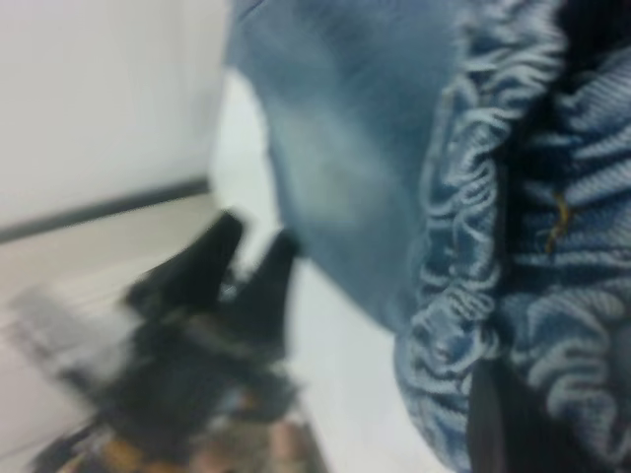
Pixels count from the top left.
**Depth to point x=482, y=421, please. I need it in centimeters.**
11.5 centimeters

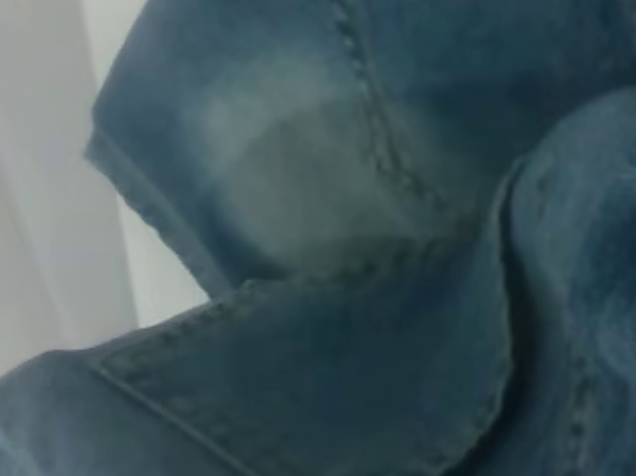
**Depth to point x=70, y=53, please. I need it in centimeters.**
51.0 centimeters

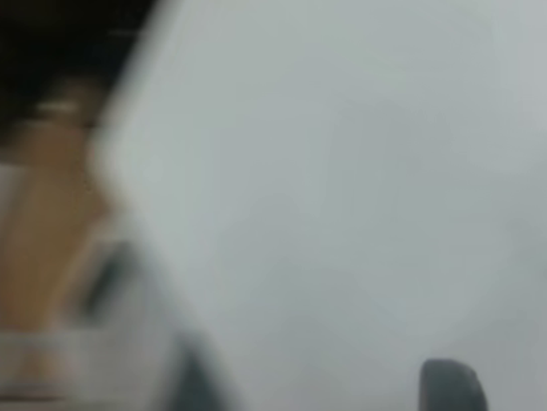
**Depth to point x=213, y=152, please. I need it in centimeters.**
52.9 centimeters

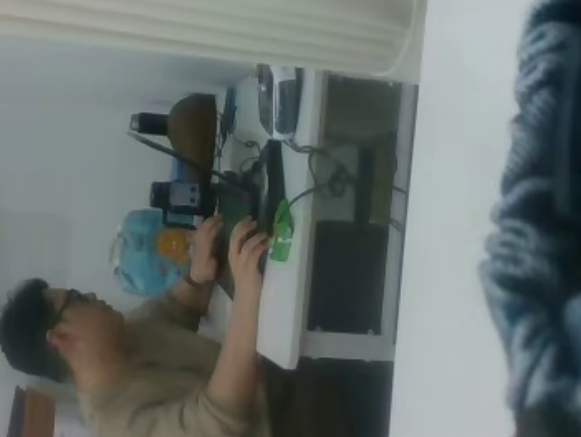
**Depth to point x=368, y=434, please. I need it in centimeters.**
210.0 centimeters

